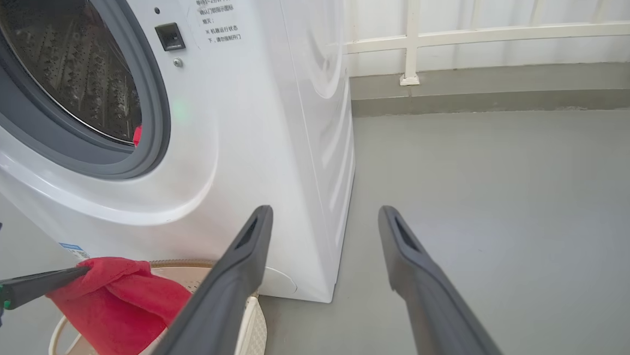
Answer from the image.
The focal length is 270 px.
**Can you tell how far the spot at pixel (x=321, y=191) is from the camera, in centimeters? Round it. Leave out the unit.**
36

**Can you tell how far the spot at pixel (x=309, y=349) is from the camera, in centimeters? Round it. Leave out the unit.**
44

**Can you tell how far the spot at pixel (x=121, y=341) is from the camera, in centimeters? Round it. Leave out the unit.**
31

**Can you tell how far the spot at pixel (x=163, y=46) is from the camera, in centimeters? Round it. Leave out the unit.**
23

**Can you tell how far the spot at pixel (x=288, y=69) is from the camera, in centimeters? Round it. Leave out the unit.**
24

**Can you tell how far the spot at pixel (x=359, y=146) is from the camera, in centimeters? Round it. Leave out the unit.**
85

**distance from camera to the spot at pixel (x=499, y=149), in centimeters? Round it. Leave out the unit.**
72

